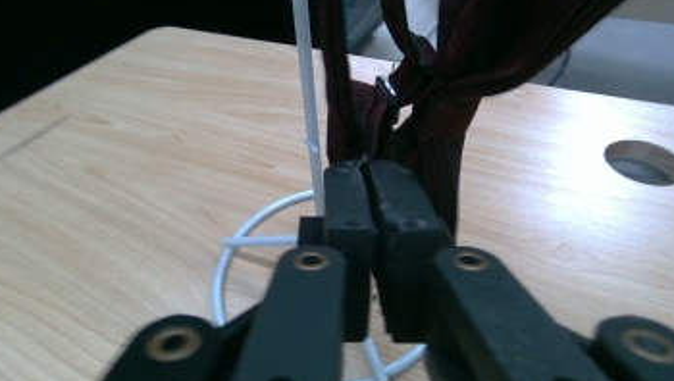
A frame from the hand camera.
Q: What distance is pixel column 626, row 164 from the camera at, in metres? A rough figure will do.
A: Depth: 0.29 m.
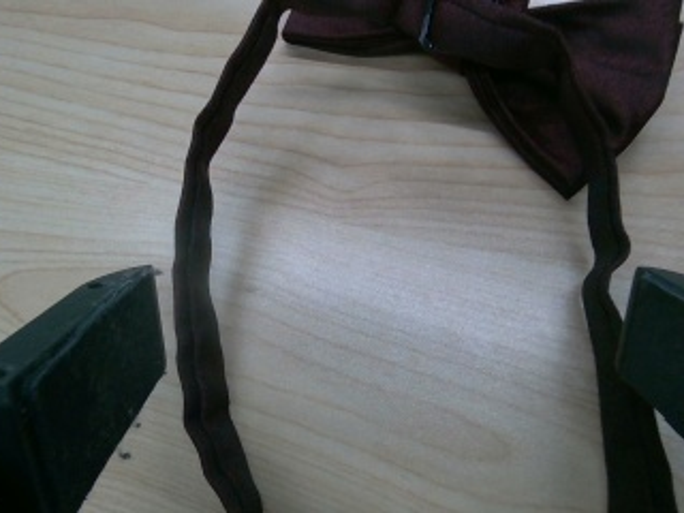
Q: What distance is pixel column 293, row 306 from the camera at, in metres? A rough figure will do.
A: Depth: 0.13 m.
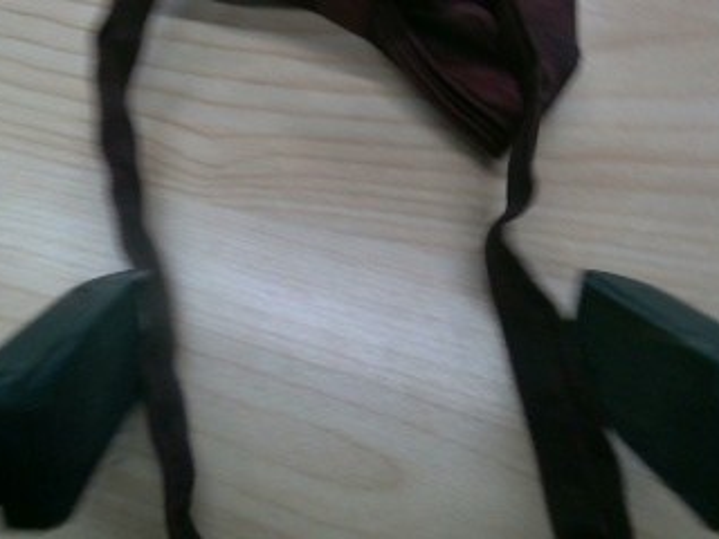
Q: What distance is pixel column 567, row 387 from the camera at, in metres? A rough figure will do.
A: Depth: 0.09 m.
